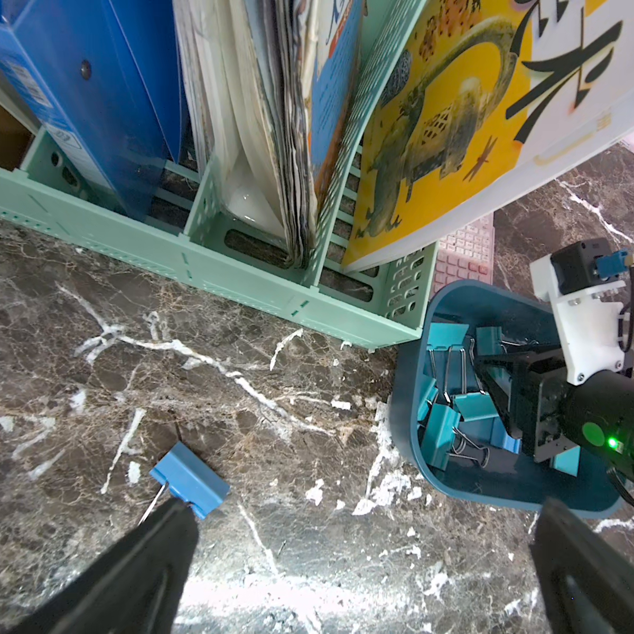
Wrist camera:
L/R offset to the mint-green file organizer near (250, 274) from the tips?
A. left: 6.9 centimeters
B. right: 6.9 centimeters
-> A
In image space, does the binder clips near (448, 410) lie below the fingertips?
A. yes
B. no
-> B
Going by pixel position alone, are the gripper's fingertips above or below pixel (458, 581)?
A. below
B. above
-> B
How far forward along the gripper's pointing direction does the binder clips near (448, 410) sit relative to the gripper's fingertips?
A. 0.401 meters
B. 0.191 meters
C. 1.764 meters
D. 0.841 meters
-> B
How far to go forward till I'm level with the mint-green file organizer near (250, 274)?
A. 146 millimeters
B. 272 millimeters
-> A
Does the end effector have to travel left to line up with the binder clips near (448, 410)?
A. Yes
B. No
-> B
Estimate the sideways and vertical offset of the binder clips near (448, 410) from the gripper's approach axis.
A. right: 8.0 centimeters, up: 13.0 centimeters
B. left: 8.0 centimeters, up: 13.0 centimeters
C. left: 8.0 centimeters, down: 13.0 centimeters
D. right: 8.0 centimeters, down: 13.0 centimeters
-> D
